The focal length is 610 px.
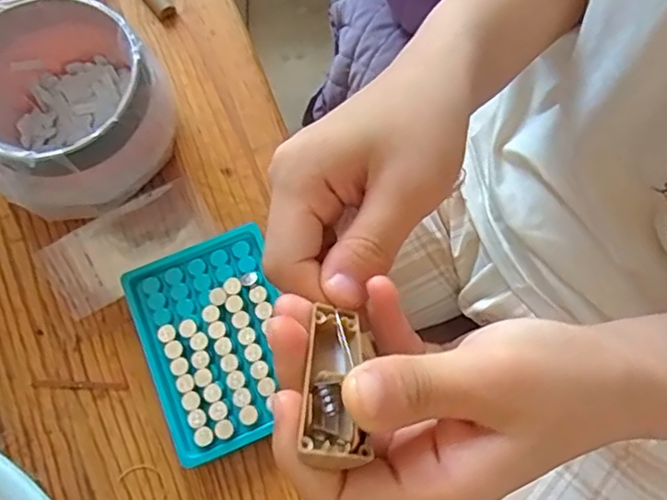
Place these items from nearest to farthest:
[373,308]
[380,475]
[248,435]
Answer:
[380,475] → [373,308] → [248,435]

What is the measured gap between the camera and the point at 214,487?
0.386 meters

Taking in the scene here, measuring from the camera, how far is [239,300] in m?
0.398

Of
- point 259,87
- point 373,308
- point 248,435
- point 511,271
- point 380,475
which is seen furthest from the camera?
point 259,87

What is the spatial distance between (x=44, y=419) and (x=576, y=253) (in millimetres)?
351

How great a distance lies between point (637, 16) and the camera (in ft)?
0.801

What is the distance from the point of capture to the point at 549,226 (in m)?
0.376

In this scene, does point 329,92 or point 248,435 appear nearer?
point 248,435

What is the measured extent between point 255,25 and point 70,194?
801mm

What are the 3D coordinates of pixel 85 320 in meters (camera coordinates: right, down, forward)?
(-0.166, 0.048, 0.419)

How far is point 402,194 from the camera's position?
20.5 centimetres

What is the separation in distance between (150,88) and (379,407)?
11.98 inches

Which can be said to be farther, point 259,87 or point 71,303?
point 259,87

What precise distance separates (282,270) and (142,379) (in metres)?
0.243

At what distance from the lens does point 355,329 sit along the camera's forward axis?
197 mm

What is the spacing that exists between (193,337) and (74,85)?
0.209 meters

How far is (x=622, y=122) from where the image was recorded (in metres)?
0.283

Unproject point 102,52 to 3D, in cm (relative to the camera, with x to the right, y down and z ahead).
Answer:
(-16.2, -13.9, 44.0)

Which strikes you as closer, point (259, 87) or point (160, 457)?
point (160, 457)

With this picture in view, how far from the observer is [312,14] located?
1.125 meters

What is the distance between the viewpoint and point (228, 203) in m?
0.442

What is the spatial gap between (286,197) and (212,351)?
211 mm

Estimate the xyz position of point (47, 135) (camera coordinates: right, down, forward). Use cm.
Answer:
(-20.3, -8.1, 44.7)
